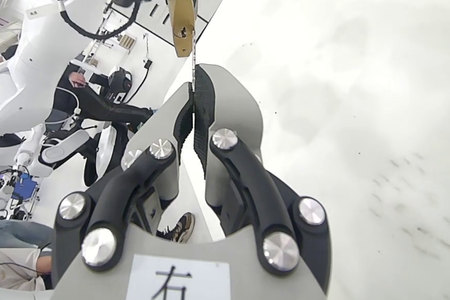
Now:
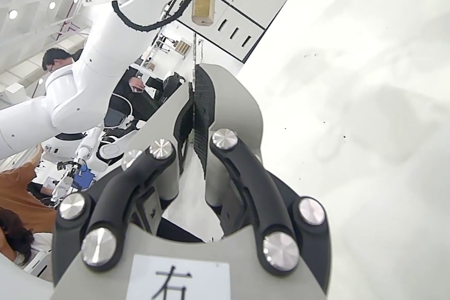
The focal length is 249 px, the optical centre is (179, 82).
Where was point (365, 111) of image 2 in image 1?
[296, 94]
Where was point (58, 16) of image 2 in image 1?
out of view
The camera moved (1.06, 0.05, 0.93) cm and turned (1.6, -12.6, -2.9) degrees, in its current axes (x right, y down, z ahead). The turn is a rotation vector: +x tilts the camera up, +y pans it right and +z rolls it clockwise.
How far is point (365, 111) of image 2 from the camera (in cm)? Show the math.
Same point in image 1: (296, 94)
Lens distortion: small
Without the rotation = (296, 94) rotated by (-1.6, 12.6, 2.9) degrees = (371, 112)
Disparity in x = 371 - 365 = 6 px, too small to triangulate
Depth ≈ 27.0 cm
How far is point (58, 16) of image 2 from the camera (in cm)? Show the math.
Same point in image 1: out of view, so can't triangulate
Depth ≈ 648.1 cm
